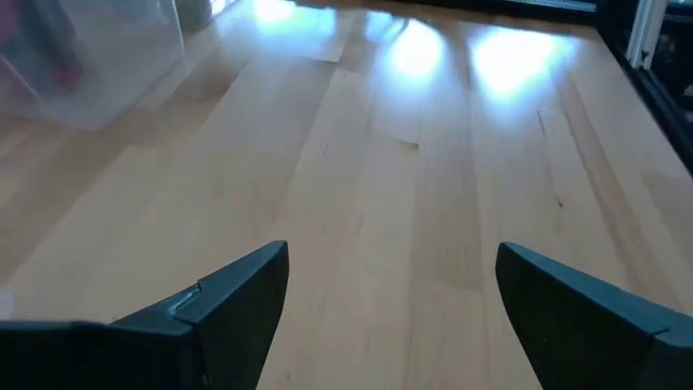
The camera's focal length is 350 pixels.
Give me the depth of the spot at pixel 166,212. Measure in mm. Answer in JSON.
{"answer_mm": 240}

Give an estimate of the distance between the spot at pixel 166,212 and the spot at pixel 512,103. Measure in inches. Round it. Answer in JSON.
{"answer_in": 13}

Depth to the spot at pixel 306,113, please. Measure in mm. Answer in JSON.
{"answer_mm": 321}

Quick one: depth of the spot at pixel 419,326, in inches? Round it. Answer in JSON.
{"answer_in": 8}

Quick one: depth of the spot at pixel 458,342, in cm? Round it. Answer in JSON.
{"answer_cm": 20}

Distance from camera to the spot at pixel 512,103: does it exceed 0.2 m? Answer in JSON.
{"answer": true}

